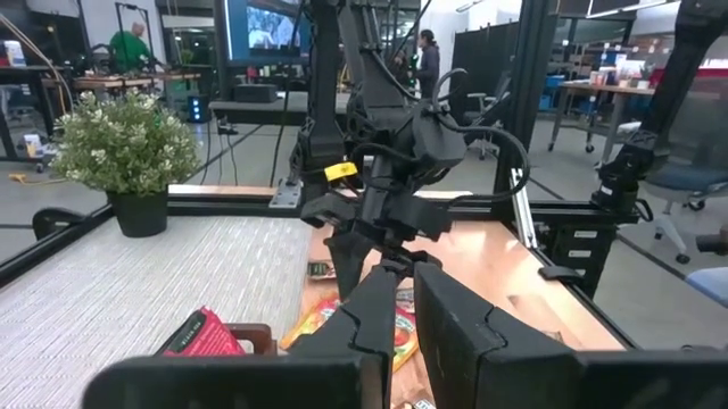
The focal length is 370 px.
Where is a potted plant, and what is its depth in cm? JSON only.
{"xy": [127, 148], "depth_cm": 49.5}
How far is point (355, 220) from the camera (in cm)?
38.2
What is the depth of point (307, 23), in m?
0.559
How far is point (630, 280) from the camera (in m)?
2.018
